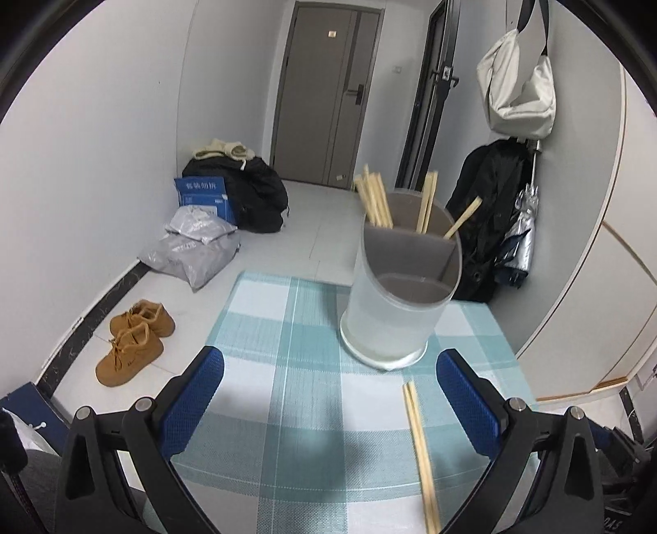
Is the checked tablecloth at x=288, y=370 more remote from the camera than the white utensil holder at x=398, y=304? (Y/N)
Answer:
Y
Tell me how far into the scene the spot at x=397, y=269 sits, measured from the camera. I need it in centimeters. Just the number.
Answer:
26.8
I'd like to know the distance between the spot at x=469, y=408 and the white utensil holder at x=398, y=304. I need it in centimeters. Just the number.
Answer:
14.9
